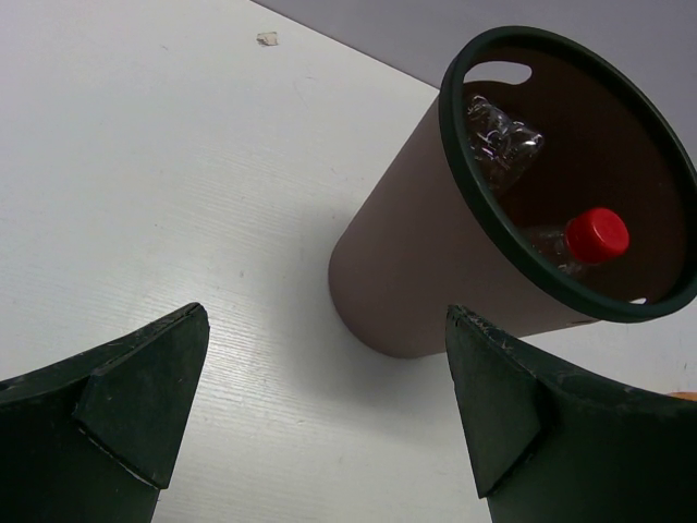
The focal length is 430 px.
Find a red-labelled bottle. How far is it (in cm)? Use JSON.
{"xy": [594, 239], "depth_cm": 25.1}
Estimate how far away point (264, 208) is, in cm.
43.5
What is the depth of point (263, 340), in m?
0.387
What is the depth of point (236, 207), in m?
0.425
